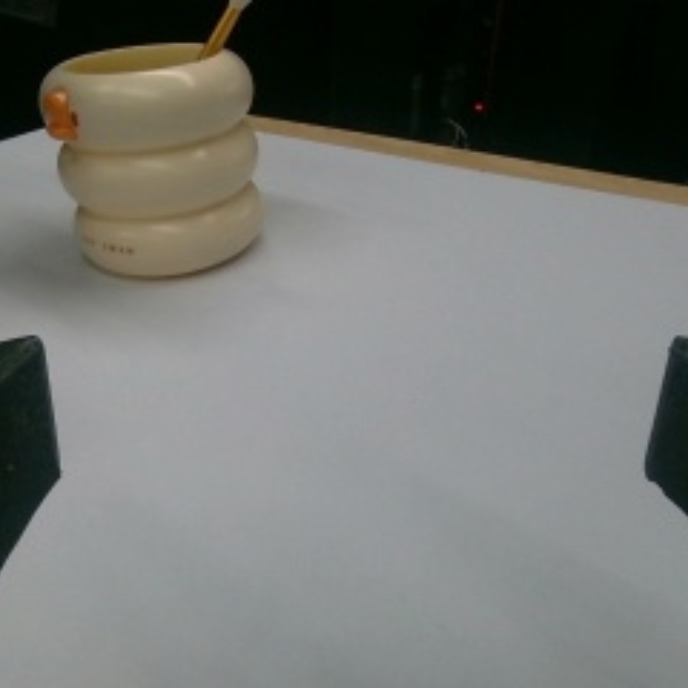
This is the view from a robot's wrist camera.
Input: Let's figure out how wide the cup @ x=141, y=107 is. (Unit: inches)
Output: Probably around 3.7 in.
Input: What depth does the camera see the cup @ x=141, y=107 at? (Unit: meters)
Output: Somewhere near 0.266 m.
